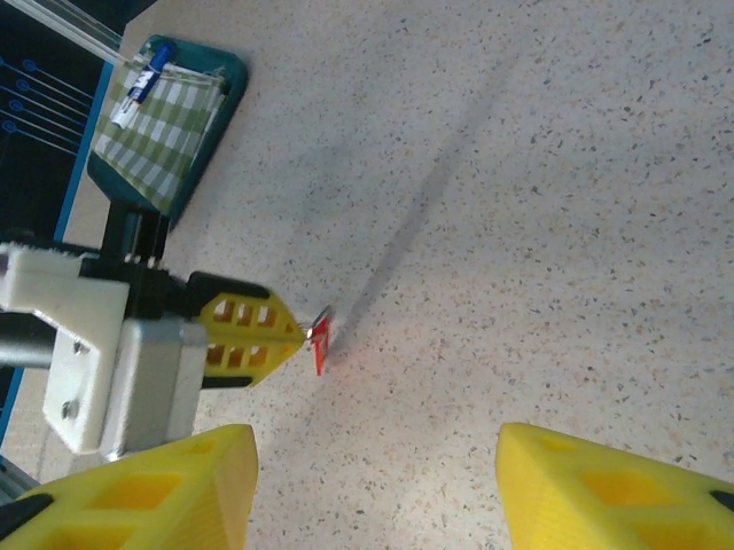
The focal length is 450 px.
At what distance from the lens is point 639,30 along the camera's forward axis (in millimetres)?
235

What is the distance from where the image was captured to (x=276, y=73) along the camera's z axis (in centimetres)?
43.6

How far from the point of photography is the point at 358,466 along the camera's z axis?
0.886ft

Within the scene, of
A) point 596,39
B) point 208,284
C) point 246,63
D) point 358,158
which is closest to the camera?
point 208,284

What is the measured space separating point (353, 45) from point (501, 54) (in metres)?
0.14

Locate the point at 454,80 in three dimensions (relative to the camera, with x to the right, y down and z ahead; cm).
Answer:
(5.8, -13.4, 30.1)

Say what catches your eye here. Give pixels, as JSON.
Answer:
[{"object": "keyring", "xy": [321, 344]}]

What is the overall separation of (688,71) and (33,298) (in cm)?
28.3

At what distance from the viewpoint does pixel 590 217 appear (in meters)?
0.23

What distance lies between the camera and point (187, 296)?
193mm

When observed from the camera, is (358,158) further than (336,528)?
Yes

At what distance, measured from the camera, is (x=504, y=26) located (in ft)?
0.95

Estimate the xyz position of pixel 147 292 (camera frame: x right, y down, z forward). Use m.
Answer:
(-0.068, 0.004, 0.136)

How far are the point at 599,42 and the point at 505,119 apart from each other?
0.06 metres

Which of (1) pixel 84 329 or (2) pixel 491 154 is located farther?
(2) pixel 491 154

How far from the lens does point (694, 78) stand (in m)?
0.21

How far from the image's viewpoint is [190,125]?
0.50m

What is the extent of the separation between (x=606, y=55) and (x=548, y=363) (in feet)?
0.56
